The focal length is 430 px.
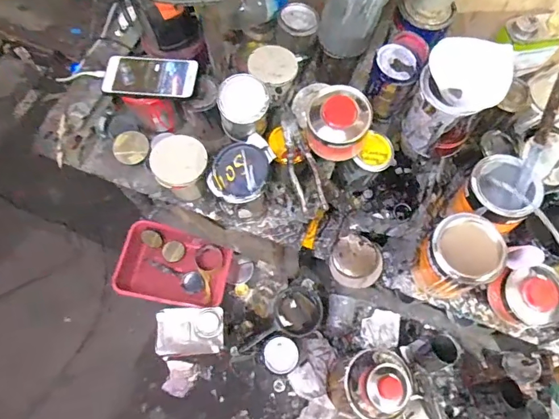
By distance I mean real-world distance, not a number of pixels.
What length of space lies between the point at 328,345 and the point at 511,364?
0.507m

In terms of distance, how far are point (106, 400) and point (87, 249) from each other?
1.569 feet

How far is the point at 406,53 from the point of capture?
0.656 metres

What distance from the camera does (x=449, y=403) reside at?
3.943ft

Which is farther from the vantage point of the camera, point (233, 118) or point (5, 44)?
point (5, 44)

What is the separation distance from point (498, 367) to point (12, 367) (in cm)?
145.8

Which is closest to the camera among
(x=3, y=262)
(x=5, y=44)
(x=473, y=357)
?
(x=473, y=357)

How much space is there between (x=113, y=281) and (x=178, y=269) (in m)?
0.191

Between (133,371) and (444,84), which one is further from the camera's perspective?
(133,371)

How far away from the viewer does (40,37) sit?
1685 millimetres

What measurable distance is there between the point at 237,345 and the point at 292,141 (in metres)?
0.776

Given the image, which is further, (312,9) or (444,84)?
(312,9)

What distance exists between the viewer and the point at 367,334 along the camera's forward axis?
50.26 inches

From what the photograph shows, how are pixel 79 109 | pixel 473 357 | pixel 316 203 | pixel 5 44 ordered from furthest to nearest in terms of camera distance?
pixel 5 44 → pixel 473 357 → pixel 79 109 → pixel 316 203

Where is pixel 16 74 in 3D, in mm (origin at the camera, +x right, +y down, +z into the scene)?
(-1074, -552, 1789)

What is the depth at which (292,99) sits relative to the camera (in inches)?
28.93

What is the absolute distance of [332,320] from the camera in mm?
1243

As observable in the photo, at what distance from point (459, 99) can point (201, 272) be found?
2.994 ft

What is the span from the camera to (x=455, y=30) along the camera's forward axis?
0.858 metres

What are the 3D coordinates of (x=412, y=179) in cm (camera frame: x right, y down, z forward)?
(25.5, -5.7, 81.3)

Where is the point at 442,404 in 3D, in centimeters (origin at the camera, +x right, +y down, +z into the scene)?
(45.7, 54.7, 119.3)

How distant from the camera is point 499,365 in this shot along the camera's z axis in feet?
4.006

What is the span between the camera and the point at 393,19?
811 millimetres
